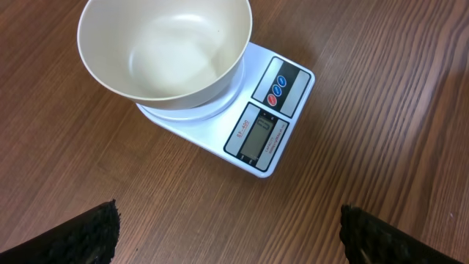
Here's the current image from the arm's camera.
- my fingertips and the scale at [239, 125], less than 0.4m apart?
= Yes.
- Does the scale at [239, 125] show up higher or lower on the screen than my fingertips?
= Higher.
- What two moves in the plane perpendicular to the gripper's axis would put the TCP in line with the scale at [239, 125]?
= 0.006m right, then 0.043m down.
